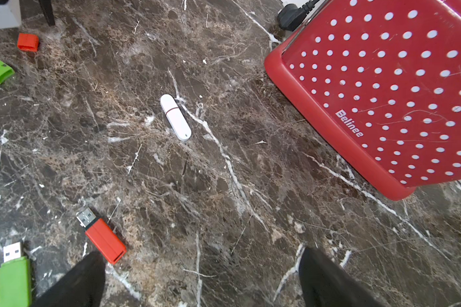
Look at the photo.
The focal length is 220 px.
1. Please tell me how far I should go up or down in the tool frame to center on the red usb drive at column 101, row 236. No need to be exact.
Down by 8 cm.
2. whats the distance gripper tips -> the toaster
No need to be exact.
27 cm.
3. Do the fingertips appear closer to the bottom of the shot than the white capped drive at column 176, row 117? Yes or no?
Yes.
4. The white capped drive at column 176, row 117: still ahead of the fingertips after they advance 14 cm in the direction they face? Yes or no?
Yes.
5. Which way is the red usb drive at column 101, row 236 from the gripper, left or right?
Left.
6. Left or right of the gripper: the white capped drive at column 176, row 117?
Left.
